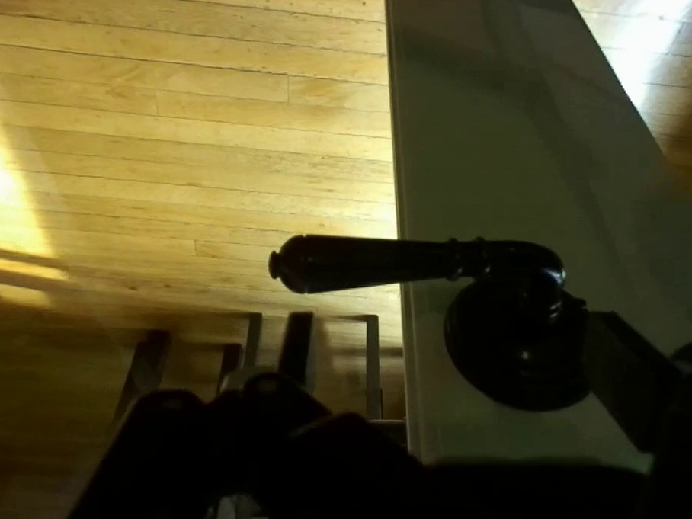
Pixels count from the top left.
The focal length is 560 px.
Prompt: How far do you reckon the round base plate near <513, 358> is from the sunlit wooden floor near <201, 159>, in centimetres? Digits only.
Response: 128.4

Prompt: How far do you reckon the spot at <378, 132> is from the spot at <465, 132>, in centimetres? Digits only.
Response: 95.8

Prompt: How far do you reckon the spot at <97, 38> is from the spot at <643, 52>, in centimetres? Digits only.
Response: 115.6

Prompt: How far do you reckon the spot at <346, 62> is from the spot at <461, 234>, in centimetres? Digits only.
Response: 96.4

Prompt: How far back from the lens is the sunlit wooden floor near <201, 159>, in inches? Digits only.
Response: 55.9

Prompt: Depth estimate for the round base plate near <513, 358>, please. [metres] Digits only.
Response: 0.250

